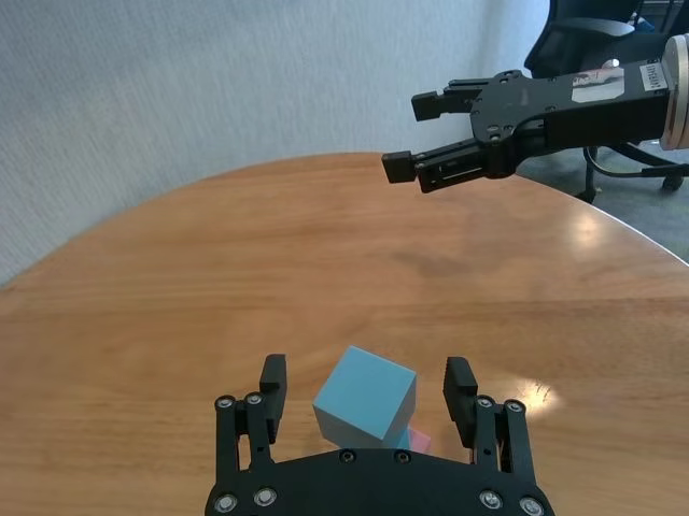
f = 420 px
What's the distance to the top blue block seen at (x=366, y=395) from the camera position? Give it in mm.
It's roughly 156 millimeters from the lens.
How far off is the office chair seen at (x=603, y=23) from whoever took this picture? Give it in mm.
1173 millimeters.
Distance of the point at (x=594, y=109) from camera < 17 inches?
Yes.
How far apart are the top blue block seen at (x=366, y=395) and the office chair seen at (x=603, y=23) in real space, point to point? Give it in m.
I get 1.445 meters.
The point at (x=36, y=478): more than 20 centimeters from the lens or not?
Yes.
